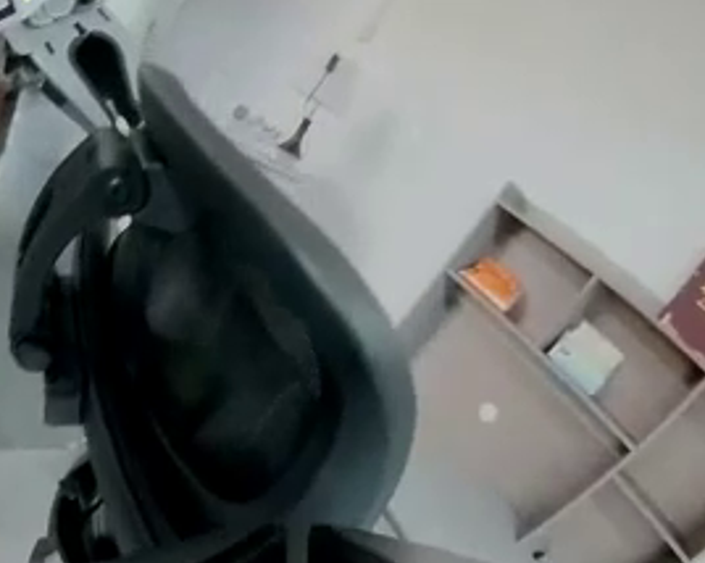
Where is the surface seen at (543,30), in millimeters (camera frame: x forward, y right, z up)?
(1117, 597, 786)

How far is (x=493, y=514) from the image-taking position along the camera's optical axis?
847 mm

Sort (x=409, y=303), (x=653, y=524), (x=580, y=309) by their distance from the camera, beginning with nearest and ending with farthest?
(x=653, y=524) → (x=580, y=309) → (x=409, y=303)

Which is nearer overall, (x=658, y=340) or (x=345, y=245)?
(x=658, y=340)

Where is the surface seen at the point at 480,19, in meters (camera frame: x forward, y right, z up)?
(1.270, 0.450, 0.908)

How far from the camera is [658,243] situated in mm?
843

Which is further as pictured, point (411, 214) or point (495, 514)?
point (411, 214)

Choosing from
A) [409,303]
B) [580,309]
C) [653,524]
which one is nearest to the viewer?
[653,524]

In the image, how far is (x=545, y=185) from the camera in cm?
104.9

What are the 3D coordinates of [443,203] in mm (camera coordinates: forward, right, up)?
(1245, 283, 243)

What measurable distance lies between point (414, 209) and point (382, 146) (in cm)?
30.3

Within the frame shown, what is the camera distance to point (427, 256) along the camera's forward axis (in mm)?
1248

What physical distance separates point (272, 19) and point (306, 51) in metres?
0.558

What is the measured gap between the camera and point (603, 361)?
82.0cm

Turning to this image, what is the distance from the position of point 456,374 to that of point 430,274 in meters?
0.313

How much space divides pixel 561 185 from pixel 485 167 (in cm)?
23.6

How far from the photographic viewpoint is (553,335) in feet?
2.906

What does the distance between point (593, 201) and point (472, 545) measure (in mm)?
871

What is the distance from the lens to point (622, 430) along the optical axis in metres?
0.777

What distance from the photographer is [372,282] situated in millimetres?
1363

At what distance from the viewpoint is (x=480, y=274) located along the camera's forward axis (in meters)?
1.019

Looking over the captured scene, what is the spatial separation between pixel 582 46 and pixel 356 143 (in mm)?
839

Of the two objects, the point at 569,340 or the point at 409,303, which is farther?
the point at 409,303
